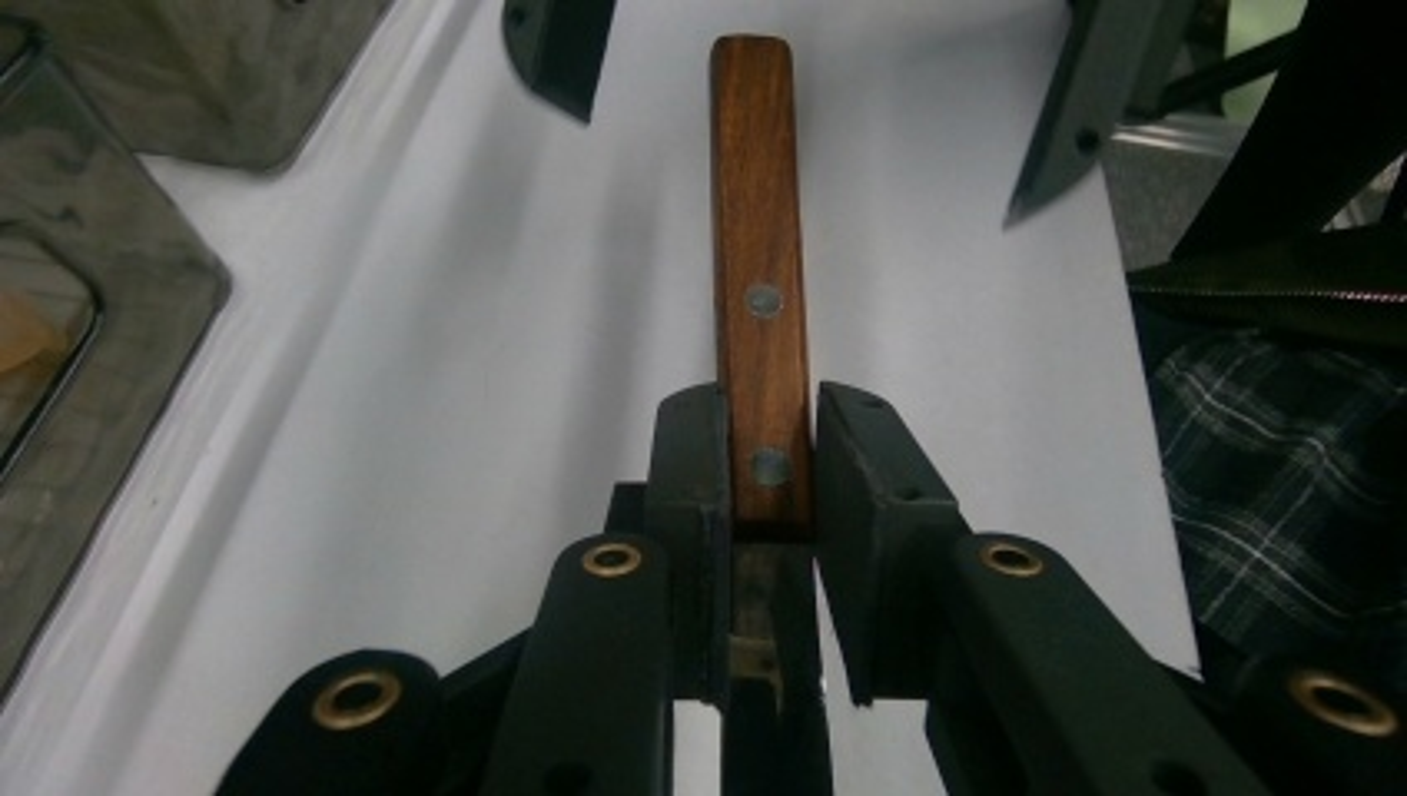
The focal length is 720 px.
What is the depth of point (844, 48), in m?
0.267
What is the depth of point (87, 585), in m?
0.164
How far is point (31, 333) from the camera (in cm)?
14.7
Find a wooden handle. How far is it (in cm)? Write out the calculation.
Location: (758, 296)
Opposite edges: (718, 291), (800, 286)
Size in the image = sqrt((800 - 718)^2 + (291 - 286)^2) = 82 px
Real size: about 1.2 cm
Depth = focal length * real size / size in the image = 720 * 1.2 / 82 = 10.5 cm
